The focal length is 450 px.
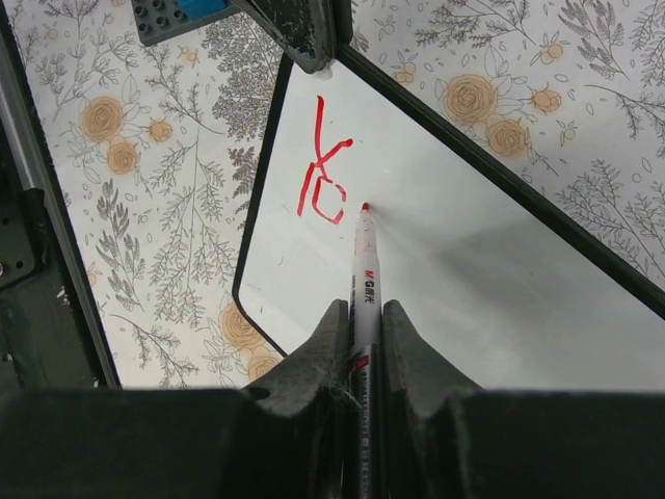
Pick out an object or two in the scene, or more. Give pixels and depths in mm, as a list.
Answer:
- marker (365, 276): 150 mm
- whiteboard (516, 312): 170 mm

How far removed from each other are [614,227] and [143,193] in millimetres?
361

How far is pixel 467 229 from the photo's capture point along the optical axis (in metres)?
0.16

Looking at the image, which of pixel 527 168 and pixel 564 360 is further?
pixel 527 168

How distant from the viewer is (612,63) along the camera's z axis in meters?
0.31

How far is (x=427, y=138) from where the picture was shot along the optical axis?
15.5cm

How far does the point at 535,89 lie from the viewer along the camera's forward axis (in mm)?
319

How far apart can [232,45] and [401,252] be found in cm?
27.4

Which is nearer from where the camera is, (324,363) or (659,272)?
(324,363)

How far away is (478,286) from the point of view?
17.5 centimetres

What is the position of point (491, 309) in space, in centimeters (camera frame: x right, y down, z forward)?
(6.5, 2.4, 17.7)

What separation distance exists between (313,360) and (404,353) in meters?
0.02

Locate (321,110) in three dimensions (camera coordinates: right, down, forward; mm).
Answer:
(-4, -55, 181)

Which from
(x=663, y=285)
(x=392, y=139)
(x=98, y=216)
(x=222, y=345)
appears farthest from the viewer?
(x=98, y=216)

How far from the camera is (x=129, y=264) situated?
0.38m

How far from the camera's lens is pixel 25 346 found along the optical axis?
0.39 meters

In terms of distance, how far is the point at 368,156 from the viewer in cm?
17.7

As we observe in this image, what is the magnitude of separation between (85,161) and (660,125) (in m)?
0.45
